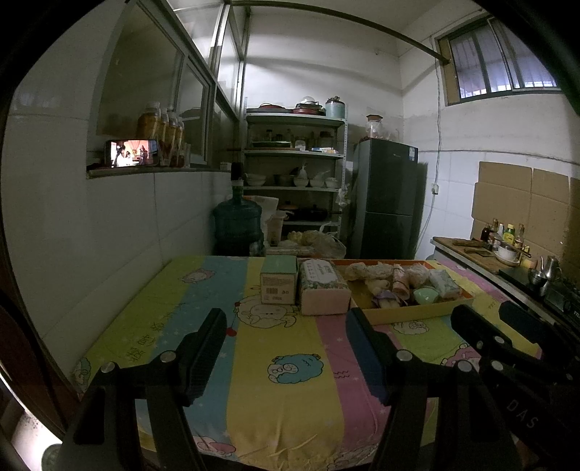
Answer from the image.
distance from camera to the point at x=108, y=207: 316 millimeters.
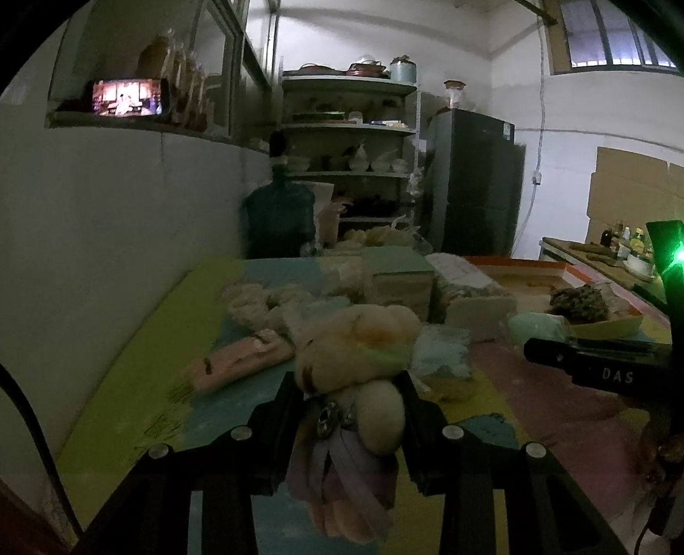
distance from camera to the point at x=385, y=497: 72 millimeters.
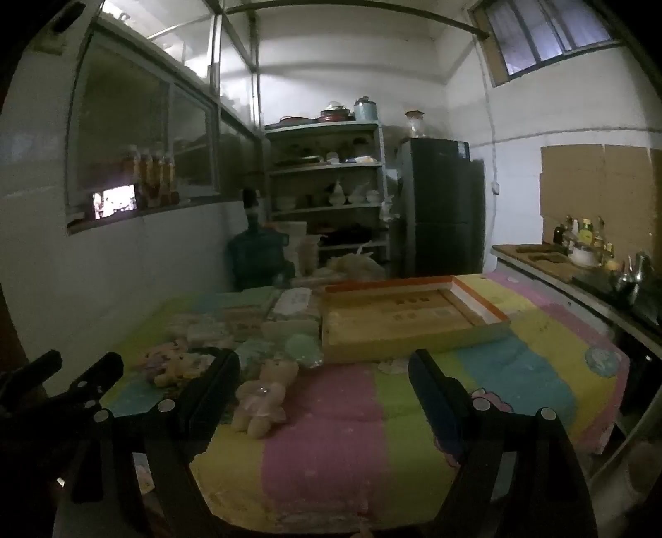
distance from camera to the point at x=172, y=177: 665 millimeters.
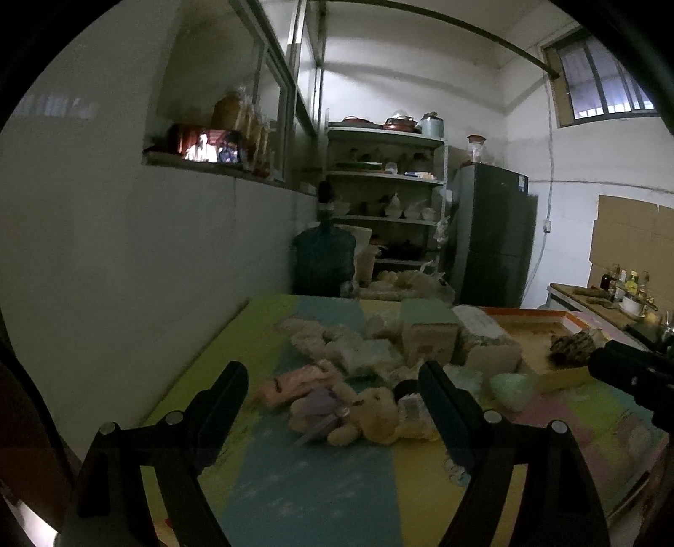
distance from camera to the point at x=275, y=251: 790 millimeters.
